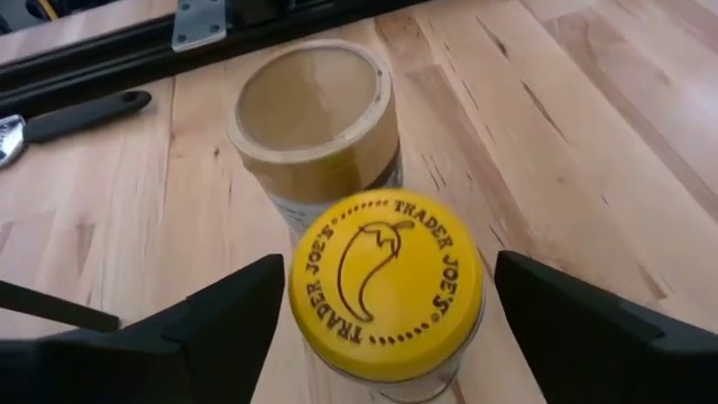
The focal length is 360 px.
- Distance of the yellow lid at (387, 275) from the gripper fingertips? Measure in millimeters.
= 23
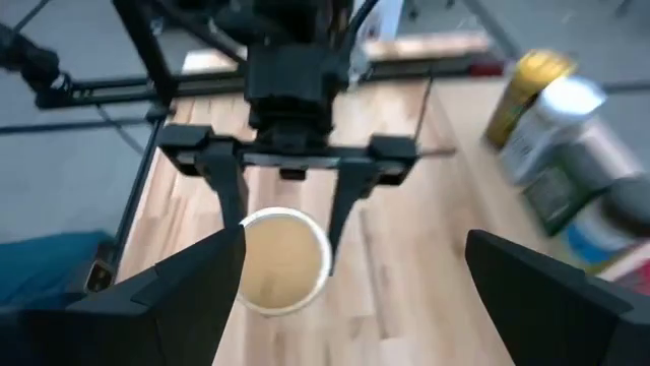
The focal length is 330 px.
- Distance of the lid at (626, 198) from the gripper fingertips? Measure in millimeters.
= 233
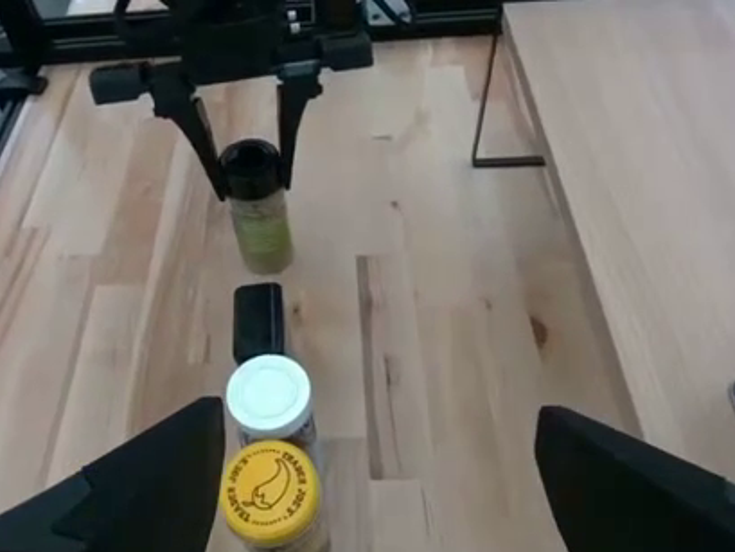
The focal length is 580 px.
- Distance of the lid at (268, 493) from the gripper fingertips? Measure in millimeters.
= 178
